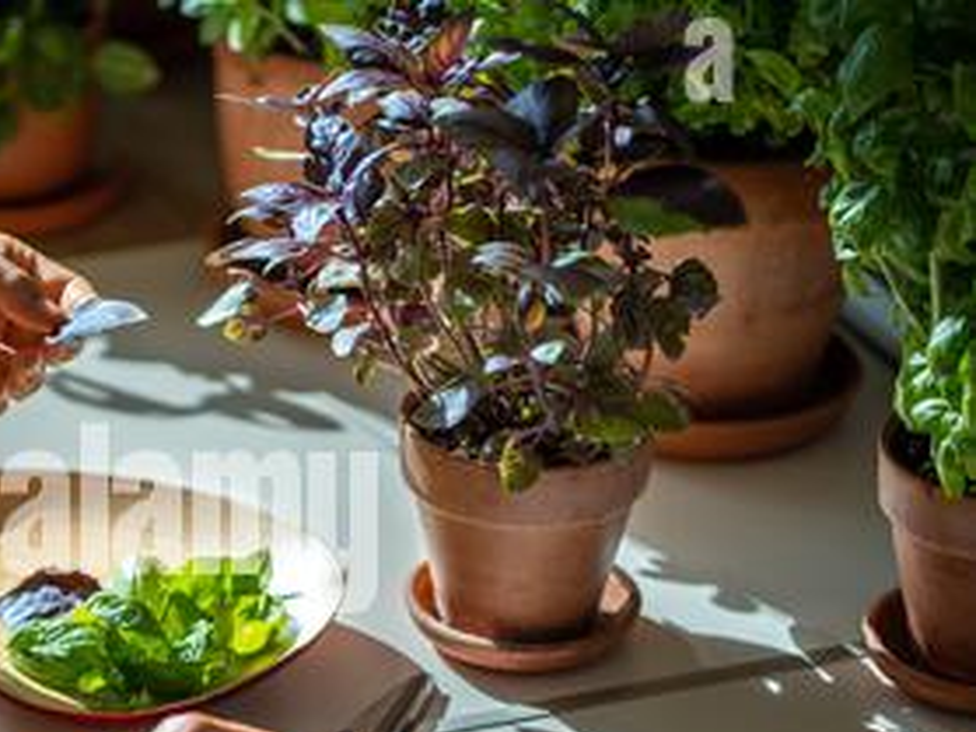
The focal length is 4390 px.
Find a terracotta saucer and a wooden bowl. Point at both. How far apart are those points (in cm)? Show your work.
Terracotta saucer: at (526, 653), depth ~ 230.9 cm
Wooden bowl: at (92, 541), depth ~ 241.1 cm
Gap across the image ~ 23.8 cm
Depth gap = 241.1 - 230.9 = 10.2 cm
Straight-line distance = sqrt(gap across the image**2 + depth gap**2) = sqrt(23.8**2 + 10.2**2) = 25.9 cm
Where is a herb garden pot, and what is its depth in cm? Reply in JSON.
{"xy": [760, 306], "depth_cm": 250.6}
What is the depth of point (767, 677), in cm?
231.6
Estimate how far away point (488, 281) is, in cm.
219.5
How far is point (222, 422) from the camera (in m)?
2.58
